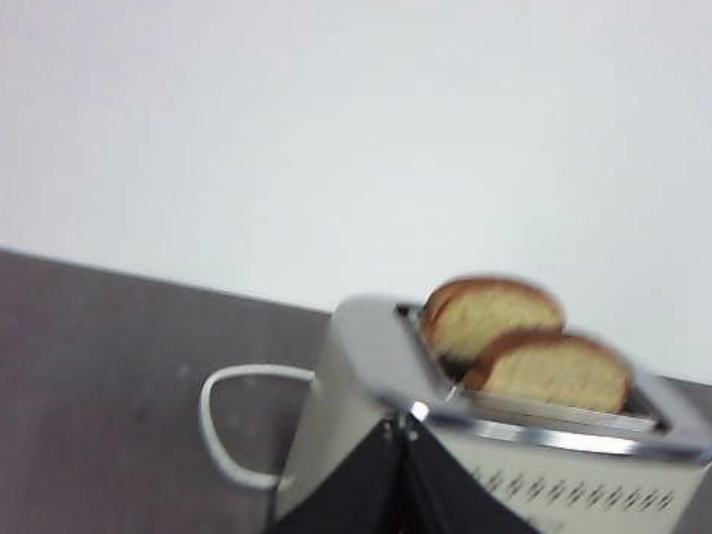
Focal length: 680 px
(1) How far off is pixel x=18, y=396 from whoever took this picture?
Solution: roughly 22.1 in
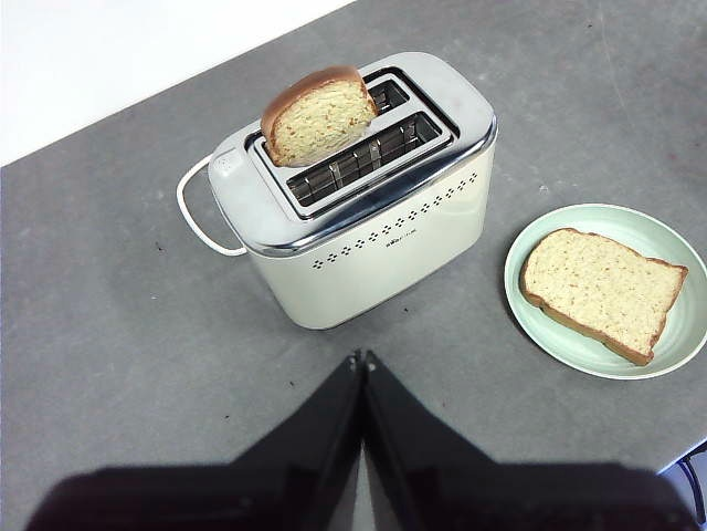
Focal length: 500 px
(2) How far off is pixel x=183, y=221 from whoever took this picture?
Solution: roughly 26.2 in
